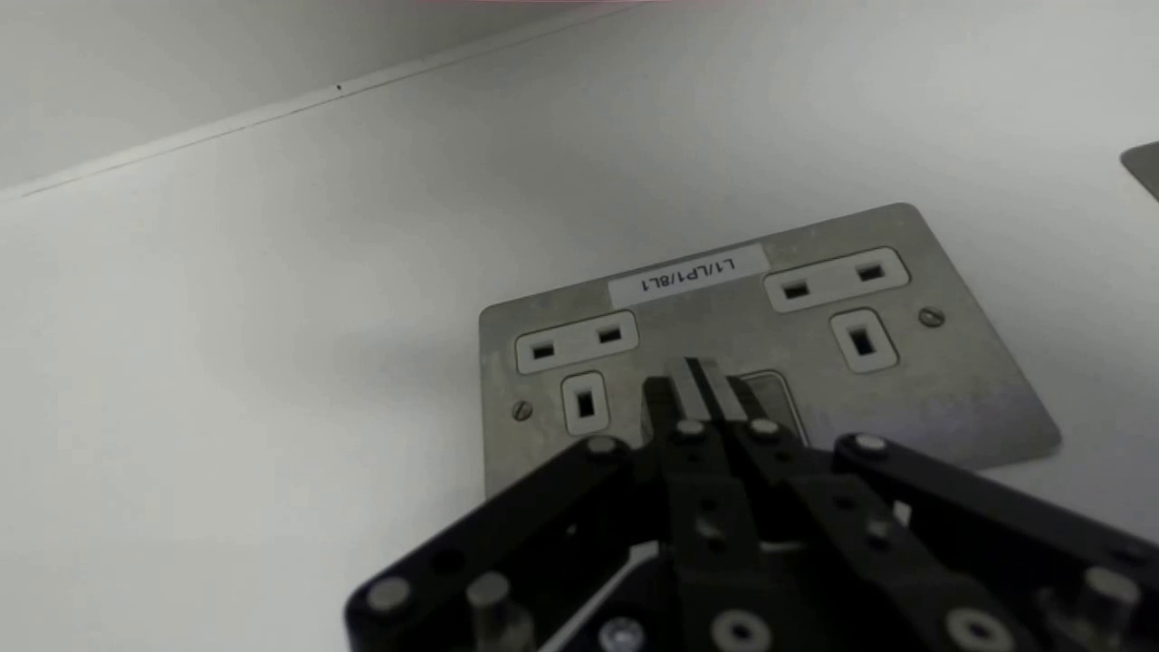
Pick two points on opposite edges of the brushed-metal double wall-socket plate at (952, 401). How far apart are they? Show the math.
True span ≈ 14.8 cm
Opposite edges: (481, 360), (995, 332)
Apparent span = √((995 − 481)² + (360 − 332)²) = 515 px
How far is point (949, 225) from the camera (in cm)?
19.0
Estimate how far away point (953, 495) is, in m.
0.103
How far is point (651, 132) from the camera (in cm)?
24.5
